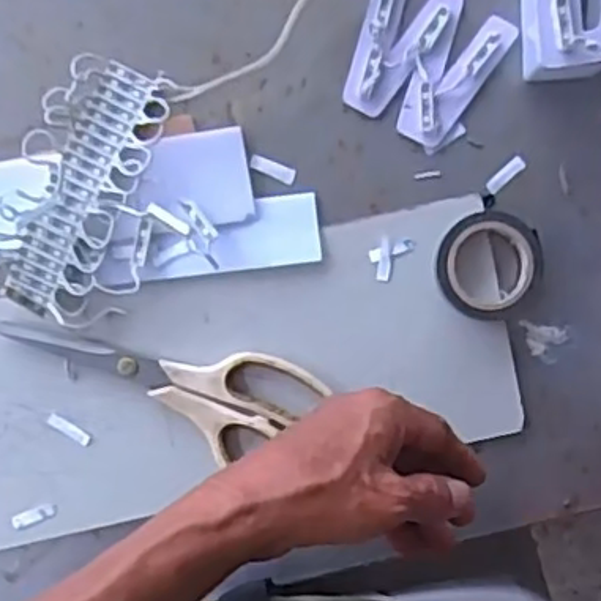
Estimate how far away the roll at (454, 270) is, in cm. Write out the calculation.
Opposite edges: (488, 209), (488, 319)
Real size ≈ 6.2 cm
Apparent size = 319 - 209 = 110 px
Focal length ≈ 890 px
Depth = focal length × real size / apparent size = 890 × 6.2 / 110 = 50.2 cm
